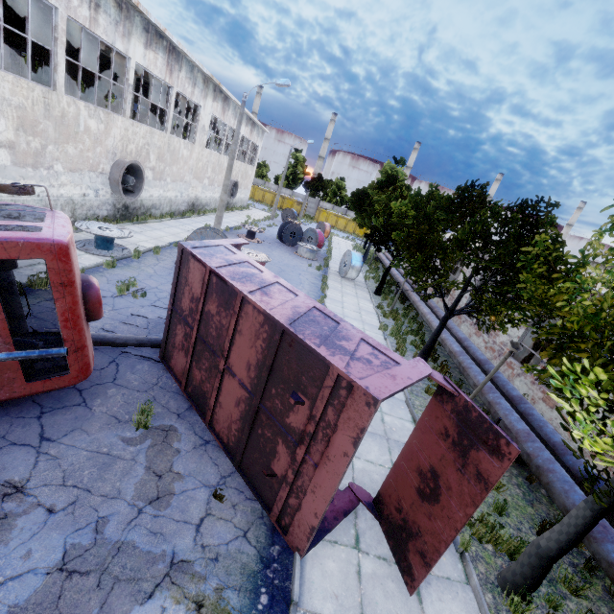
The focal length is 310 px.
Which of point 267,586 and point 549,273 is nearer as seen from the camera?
point 267,586

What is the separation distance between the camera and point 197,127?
22922 mm

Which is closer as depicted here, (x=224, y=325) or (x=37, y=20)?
(x=224, y=325)

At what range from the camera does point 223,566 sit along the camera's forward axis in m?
4.31

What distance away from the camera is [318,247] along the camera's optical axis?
90.2ft

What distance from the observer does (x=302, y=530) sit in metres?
4.54

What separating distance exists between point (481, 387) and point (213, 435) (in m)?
6.74

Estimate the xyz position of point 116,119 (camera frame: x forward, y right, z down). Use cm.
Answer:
(1512, -938, -924)

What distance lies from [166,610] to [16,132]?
14.9 metres

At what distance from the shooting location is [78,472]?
4.83 m

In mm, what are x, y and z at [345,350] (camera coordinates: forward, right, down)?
(4473, 566, 636)

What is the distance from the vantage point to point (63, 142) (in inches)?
504

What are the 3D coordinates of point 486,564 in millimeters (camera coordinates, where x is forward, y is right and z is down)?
(5602, 3282, 4700)

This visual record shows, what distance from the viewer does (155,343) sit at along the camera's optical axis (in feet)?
26.6

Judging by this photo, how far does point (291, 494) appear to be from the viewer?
15.6 feet

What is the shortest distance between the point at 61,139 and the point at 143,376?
11.9 meters

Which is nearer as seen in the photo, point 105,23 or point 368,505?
point 368,505

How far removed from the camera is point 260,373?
5117 millimetres

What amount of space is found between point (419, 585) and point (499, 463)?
2.42m

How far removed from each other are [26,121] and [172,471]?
1362 cm

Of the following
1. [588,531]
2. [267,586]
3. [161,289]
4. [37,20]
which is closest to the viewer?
[267,586]

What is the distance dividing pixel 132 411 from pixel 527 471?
10.2m

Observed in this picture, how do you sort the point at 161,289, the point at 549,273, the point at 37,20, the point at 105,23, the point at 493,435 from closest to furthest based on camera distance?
the point at 493,435 → the point at 549,273 → the point at 161,289 → the point at 105,23 → the point at 37,20
